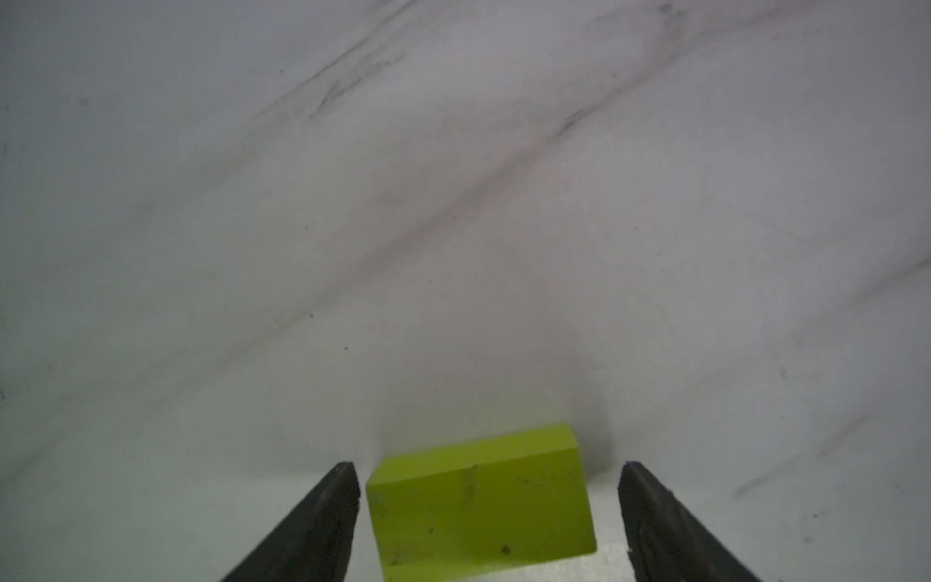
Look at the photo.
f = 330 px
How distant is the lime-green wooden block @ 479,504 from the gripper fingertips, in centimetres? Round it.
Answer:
1cm.
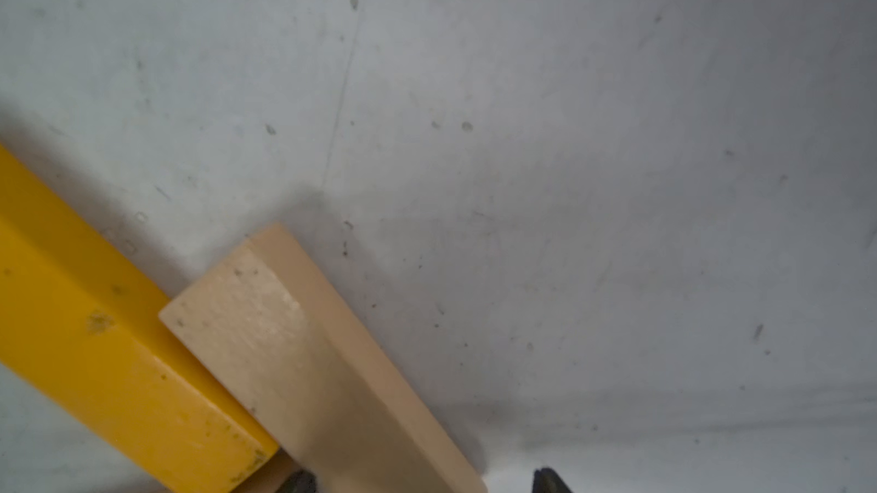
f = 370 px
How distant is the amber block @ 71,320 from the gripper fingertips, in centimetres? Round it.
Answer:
9cm.
